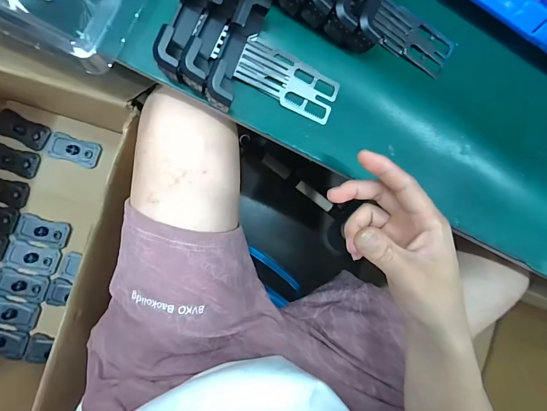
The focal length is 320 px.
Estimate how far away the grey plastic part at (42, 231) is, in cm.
72.3
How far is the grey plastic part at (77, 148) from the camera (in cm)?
73.8
